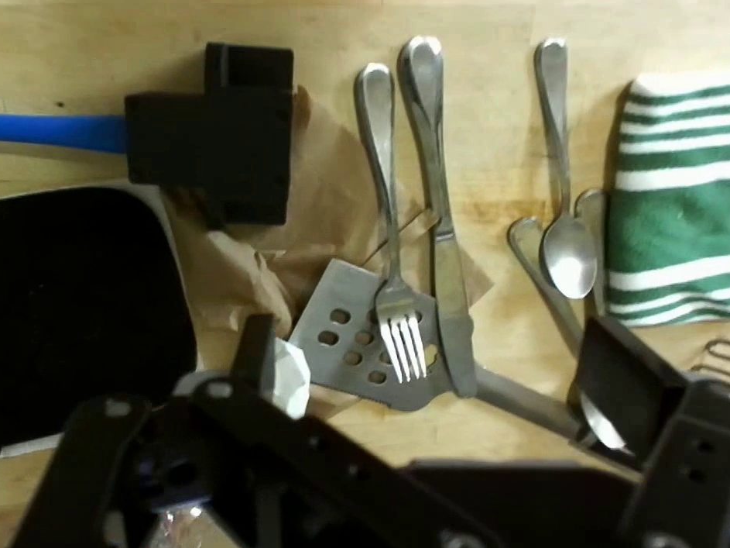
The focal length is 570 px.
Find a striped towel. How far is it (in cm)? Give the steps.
Position in the image: (706, 249)
Endpoints: (707, 74), (707, 319)
Size in the image = 319 - 74 = 245 px
Physical size ~ 16.8 cm
Distance = focal length * physical size / size in the image = 570 * 16.8 / 245 = 39.1 cm
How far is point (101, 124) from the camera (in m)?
0.308
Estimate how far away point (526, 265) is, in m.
0.387
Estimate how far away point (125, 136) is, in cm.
30.5
